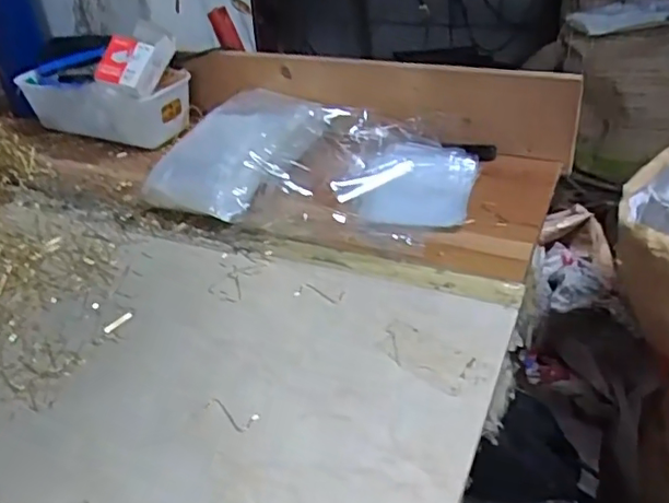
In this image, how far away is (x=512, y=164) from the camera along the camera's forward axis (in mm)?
610

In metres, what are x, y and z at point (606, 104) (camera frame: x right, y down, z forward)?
(0.733, -0.397, 1.694)

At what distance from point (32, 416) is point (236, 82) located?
438mm

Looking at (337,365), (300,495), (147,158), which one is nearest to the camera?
(300,495)

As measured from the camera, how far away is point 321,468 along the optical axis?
35.6 centimetres

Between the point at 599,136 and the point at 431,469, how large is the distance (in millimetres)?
1596

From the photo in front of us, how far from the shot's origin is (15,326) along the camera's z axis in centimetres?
47.5

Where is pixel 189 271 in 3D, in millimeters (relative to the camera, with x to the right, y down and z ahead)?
(-119, 17, 516)

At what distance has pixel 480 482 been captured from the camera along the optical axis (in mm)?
598

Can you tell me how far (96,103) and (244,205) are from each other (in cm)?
23.6

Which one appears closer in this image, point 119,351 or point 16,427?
point 16,427

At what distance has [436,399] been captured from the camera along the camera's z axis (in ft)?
1.26

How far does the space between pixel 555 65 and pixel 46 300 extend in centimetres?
172.8

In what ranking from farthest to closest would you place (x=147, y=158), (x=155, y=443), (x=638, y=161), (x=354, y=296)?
1. (x=638, y=161)
2. (x=147, y=158)
3. (x=354, y=296)
4. (x=155, y=443)

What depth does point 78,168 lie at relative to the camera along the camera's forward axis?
2.208 feet

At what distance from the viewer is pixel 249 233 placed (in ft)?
1.79

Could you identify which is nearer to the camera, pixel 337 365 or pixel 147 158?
pixel 337 365

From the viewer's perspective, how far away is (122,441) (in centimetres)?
38.1

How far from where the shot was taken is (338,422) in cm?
38.2

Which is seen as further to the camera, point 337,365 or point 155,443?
point 337,365

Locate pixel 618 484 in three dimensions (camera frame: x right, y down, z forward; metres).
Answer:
(0.313, 0.257, 0.692)

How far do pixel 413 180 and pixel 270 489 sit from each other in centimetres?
30.7

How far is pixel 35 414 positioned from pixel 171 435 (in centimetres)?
9.6
